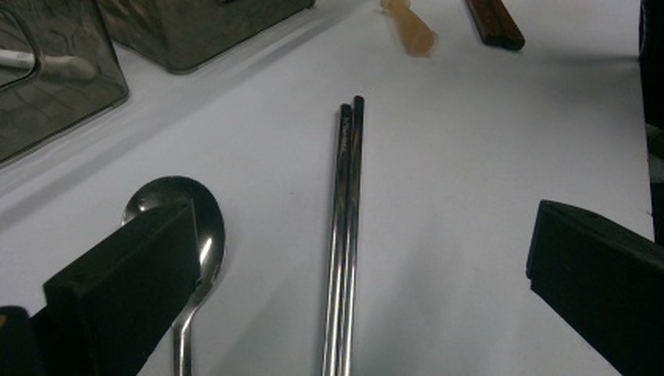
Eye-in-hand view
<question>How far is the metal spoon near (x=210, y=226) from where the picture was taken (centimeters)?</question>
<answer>Roughly 13.0 centimeters.</answer>
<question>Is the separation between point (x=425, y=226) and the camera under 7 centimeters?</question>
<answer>No.</answer>
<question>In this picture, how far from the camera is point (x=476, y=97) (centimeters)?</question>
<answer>Roughly 23.5 centimeters.</answer>
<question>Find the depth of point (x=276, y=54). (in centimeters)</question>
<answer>Roughly 23.3 centimeters.</answer>
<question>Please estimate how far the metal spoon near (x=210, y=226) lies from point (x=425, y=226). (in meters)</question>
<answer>Roughly 0.095 meters.</answer>
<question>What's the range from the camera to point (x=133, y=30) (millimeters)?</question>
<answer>Roughly 196 millimeters.</answer>
